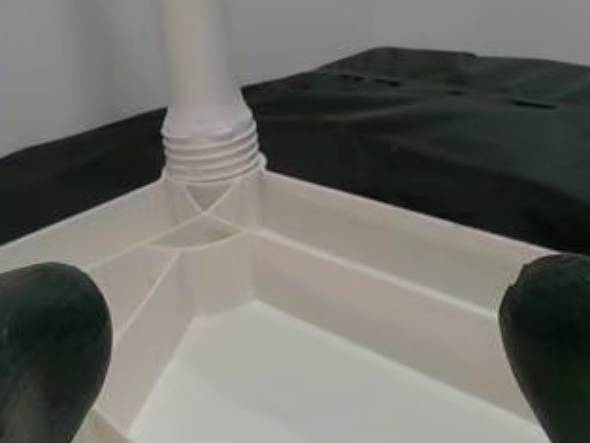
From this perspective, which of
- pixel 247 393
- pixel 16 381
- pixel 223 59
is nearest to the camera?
pixel 16 381

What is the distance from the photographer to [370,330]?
299 mm

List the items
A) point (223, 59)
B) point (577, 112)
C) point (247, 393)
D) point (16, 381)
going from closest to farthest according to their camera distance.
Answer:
point (16, 381) < point (247, 393) < point (223, 59) < point (577, 112)

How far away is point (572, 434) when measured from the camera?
0.087 metres

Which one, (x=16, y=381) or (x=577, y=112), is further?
(x=577, y=112)

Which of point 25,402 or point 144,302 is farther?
point 144,302

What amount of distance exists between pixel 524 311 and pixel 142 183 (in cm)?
33.7

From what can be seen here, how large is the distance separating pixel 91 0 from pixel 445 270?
31.8 cm

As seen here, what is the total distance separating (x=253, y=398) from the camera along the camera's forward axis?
271mm

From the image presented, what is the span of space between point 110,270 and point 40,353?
0.750 ft

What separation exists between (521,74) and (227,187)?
1.047ft

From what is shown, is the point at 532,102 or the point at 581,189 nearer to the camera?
the point at 581,189

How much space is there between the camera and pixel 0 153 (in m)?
0.484

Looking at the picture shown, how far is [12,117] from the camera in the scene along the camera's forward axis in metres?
0.484

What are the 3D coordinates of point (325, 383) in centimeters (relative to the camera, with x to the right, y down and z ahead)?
(1.1, 5.9, 27.8)

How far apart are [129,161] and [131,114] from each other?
10.5 centimetres

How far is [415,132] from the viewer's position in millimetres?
465

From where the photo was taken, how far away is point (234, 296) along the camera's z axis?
0.324 m

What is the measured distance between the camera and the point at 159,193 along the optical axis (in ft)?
1.210

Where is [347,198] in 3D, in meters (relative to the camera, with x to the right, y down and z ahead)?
(0.024, -0.010, 0.354)

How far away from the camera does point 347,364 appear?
289mm

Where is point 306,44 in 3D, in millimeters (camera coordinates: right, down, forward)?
(9, -147, 646)

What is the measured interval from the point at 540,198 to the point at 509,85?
0.215 meters
